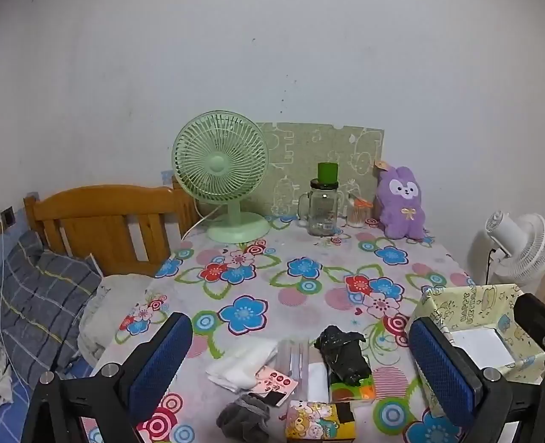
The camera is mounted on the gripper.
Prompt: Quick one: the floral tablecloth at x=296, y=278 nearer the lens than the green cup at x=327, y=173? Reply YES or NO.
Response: YES.

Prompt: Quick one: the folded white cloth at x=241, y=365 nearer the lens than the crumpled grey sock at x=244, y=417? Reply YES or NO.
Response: NO.

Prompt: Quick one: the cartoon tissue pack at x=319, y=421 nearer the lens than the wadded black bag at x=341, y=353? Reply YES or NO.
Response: YES.

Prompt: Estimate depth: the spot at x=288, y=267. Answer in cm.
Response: 54.5 cm.

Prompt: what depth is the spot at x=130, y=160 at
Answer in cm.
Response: 77.5 cm.

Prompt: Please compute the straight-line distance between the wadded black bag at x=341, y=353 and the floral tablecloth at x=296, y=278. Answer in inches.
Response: 9.4 in.

